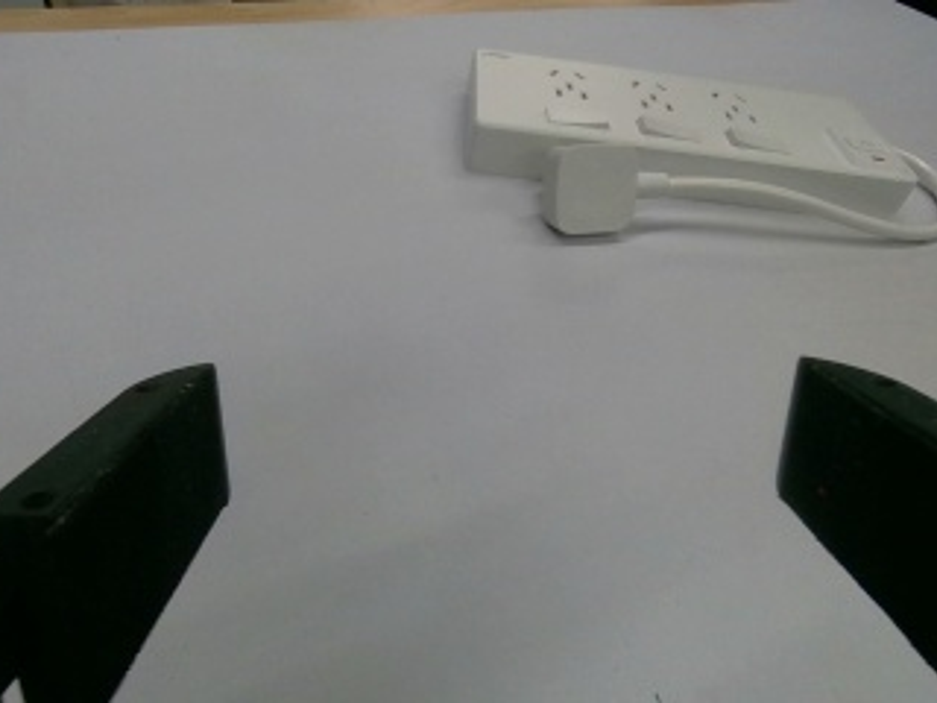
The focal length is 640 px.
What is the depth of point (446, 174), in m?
0.293
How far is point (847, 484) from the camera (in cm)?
8.4
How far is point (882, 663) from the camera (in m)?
0.156
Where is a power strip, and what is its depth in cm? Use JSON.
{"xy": [707, 127], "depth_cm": 30.6}
